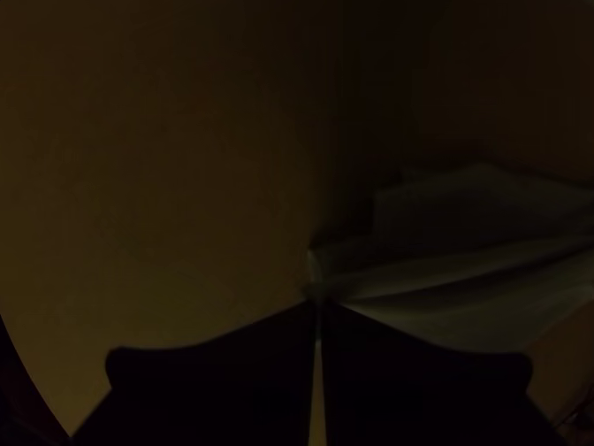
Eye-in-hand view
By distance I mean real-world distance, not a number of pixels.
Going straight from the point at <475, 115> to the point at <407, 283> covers 0.130 meters.
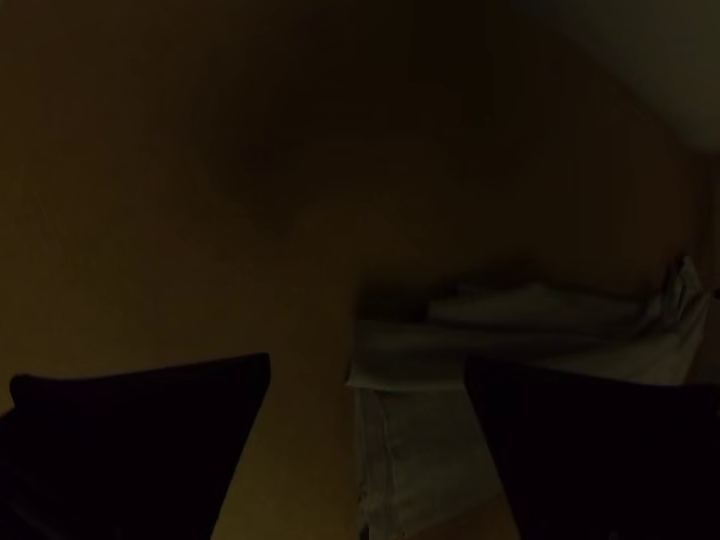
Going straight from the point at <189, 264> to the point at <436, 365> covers 0.135 meters.
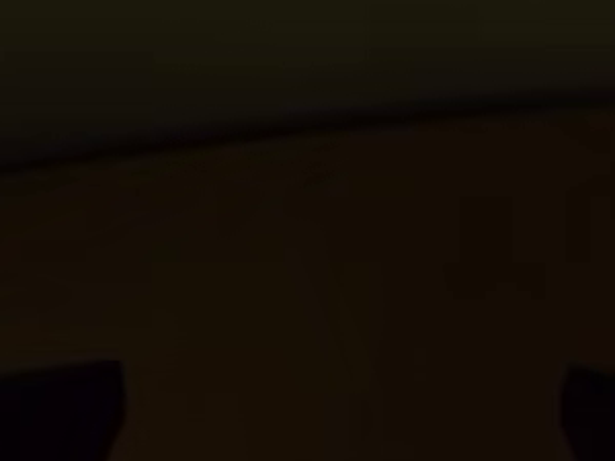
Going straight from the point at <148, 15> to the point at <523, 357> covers 0.356 meters.
